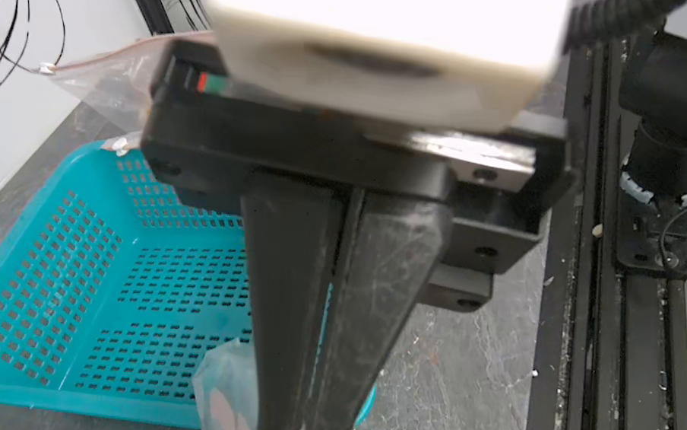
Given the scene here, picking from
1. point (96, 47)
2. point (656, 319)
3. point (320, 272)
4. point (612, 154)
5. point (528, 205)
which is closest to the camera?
point (320, 272)

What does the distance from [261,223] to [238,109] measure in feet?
0.082

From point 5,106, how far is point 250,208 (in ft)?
2.467

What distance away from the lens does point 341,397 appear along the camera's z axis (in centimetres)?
10.6

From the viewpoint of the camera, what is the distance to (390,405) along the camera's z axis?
1.284ft

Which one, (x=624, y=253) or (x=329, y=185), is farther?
(x=624, y=253)

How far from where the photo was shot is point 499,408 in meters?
0.375

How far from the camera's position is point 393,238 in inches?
4.27

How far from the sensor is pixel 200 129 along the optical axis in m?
0.113

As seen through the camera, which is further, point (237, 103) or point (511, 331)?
point (511, 331)

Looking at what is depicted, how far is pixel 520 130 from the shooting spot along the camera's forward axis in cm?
12.1

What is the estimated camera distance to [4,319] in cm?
42.2

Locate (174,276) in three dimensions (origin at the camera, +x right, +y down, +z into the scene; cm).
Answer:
(-17.7, 6.2, 52.0)

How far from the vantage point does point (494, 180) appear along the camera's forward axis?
0.413ft

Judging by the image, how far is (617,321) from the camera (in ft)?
1.338

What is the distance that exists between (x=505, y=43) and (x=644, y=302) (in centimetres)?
43.5

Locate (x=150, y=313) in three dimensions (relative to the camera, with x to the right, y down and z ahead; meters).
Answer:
(-0.192, 0.093, 0.494)

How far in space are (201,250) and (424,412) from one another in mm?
286

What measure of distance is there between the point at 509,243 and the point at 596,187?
415mm

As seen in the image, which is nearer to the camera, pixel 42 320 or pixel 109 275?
pixel 42 320

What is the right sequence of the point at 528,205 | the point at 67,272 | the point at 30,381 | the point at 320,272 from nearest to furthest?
the point at 320,272 → the point at 528,205 → the point at 30,381 → the point at 67,272

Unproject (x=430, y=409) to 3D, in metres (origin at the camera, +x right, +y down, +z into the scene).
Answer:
(0.066, 0.140, 0.383)
